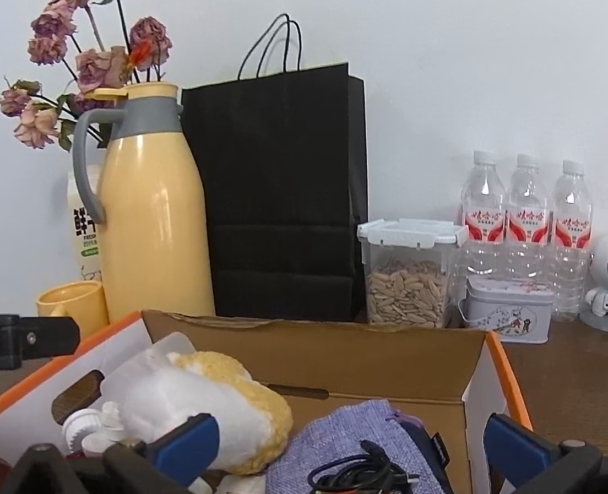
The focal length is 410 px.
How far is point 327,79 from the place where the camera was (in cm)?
46.5

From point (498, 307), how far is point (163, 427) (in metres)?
0.388

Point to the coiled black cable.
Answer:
(362, 490)

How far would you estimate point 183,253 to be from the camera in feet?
1.491

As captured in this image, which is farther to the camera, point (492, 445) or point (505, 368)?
point (505, 368)

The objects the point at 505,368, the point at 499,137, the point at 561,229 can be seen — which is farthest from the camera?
the point at 499,137

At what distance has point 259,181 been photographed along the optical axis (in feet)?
1.730

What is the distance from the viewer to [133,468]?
0.071m

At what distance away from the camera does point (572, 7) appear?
17.37 inches

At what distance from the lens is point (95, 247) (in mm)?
556

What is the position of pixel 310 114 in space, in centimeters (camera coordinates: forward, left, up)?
(48.5, -0.5, 16.3)

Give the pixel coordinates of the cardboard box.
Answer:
(397, 358)

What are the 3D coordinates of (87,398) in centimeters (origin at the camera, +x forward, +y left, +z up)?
(29.0, 18.4, -11.5)

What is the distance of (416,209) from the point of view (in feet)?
1.894

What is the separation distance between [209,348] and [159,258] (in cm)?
13.4

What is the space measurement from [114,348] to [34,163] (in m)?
0.731

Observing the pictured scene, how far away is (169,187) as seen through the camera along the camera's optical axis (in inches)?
17.17

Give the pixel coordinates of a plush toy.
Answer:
(221, 408)

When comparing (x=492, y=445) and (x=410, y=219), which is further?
(x=410, y=219)

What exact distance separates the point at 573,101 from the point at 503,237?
0.786ft

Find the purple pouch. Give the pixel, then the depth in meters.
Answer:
(296, 476), 0.211 meters
